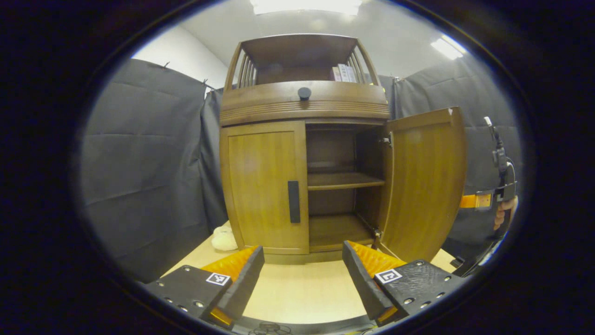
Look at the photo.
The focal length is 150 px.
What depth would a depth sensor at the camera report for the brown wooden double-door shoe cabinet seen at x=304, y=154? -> 17.1 in
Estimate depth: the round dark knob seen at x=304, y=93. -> 15.0 in
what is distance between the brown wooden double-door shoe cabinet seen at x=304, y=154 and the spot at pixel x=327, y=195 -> 18.2 in
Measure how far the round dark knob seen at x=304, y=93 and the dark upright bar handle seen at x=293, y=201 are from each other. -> 14.1 in
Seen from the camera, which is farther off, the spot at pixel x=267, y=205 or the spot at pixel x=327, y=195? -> the spot at pixel x=327, y=195
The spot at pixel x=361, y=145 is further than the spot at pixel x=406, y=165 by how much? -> 13.3 in
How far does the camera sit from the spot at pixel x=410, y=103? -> 32.6 in
